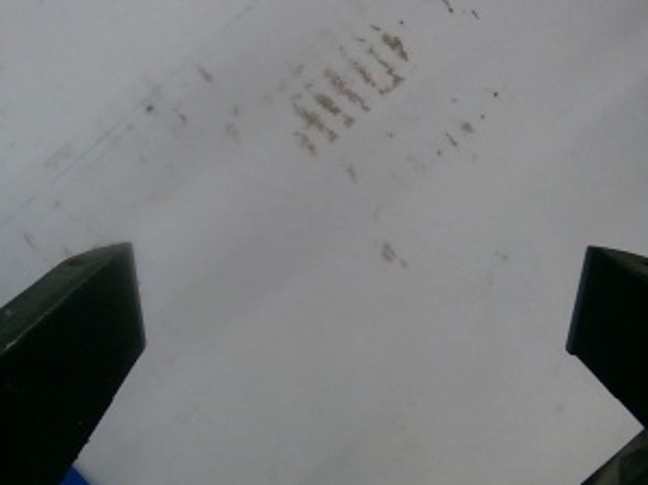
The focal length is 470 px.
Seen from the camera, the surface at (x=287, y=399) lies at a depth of 23.7 cm.
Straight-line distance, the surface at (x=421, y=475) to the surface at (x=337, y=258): 12.2 cm.
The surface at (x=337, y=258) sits 23.7 cm from the camera.
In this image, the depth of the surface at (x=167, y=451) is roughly 23.2 cm.
